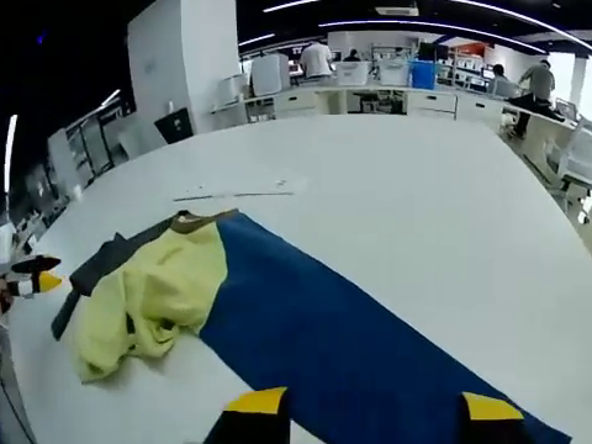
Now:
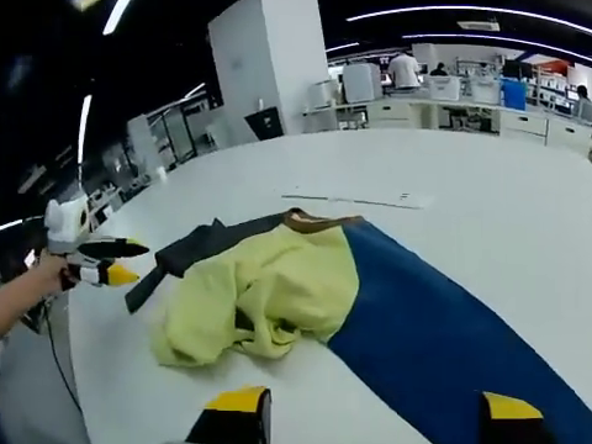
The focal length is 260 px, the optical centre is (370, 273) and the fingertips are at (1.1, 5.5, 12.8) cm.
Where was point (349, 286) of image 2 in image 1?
[213, 279]
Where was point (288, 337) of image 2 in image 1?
[167, 334]
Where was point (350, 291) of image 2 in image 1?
[214, 283]
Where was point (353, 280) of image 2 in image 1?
[220, 273]
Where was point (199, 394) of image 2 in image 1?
[111, 402]
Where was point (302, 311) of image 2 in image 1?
[173, 308]
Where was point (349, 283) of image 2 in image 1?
[214, 275]
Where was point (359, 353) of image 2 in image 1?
[227, 341]
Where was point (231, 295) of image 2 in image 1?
[121, 303]
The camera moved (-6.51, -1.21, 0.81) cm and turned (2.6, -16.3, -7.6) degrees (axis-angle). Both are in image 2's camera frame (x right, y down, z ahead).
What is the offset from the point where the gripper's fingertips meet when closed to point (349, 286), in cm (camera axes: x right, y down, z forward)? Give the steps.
Match in image 1: (213, 279)
Lens distortion: too large to triangulate
Depth ≈ 27.2 cm
Right of the camera = (x - centre x) * depth / focal length = (349 - 370) * 27.2 / 260 = -2.2 cm
Down from the camera = (y - centre y) * depth / focal length = (286 - 273) * 27.2 / 260 = 1.4 cm
From the fingertips = (right, down, depth) - fingertips = (-2.2, 1.4, 27.2) - (1.1, 5.5, 12.8) = (-3.3, -4.1, 14.4) cm
Between the fingers? no
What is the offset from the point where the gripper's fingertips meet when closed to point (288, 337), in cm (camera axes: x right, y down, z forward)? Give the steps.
Match in image 1: (167, 334)
Lens distortion: too large to triangulate
Depth ≈ 23.0 cm
Right of the camera ≈ -7.6 cm
Down from the camera ≈ 5.9 cm
From the fingertips = (right, down, depth) - fingertips = (-7.6, 5.9, 23.0) - (1.1, 5.5, 12.8) = (-8.7, 0.4, 10.2) cm
Between the fingers? no
